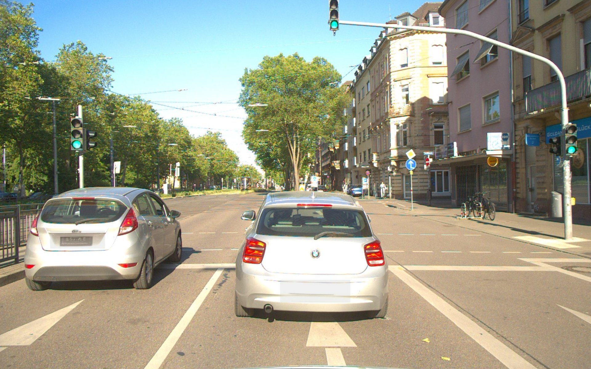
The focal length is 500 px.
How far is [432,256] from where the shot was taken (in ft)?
35.3

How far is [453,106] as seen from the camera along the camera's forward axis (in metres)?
33.0

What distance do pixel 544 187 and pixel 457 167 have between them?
10.9m

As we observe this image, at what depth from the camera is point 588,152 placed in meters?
19.0

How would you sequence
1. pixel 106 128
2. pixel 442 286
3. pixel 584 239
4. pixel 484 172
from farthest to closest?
pixel 106 128 → pixel 484 172 → pixel 584 239 → pixel 442 286

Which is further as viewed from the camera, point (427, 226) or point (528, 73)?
point (528, 73)

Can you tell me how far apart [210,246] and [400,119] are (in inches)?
1520

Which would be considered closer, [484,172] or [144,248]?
[144,248]

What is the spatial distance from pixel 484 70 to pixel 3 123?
35561 millimetres

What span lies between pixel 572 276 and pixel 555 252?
338 cm

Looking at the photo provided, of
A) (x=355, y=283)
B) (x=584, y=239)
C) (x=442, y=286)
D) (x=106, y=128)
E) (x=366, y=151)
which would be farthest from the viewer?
(x=366, y=151)

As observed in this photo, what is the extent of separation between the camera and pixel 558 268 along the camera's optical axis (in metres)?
9.39

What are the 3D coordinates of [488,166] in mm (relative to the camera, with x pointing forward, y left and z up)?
(27583, -10420, 789)

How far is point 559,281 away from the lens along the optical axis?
8.15 m

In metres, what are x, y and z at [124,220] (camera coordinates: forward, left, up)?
(6.71, 2.37, -0.50)

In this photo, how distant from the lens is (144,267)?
6959mm

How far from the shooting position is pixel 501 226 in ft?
58.3

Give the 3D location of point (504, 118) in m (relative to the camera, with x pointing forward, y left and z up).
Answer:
(25.70, -10.53, 3.11)

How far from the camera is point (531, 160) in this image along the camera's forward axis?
23435 mm

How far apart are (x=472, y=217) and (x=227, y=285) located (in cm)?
1665

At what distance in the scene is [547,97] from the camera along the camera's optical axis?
66.6ft

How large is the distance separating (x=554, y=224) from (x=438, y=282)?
11695 millimetres

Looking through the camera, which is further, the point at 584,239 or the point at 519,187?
the point at 519,187
